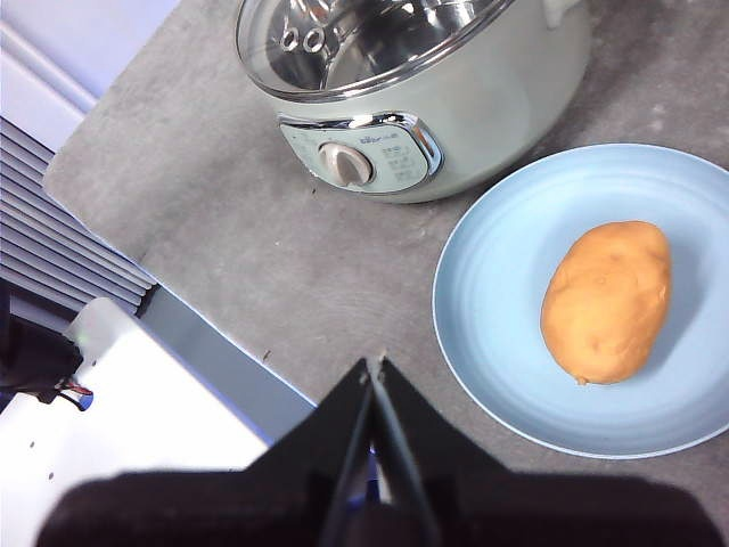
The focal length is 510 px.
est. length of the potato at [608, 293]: 8.6 centimeters
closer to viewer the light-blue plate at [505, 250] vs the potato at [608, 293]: The potato
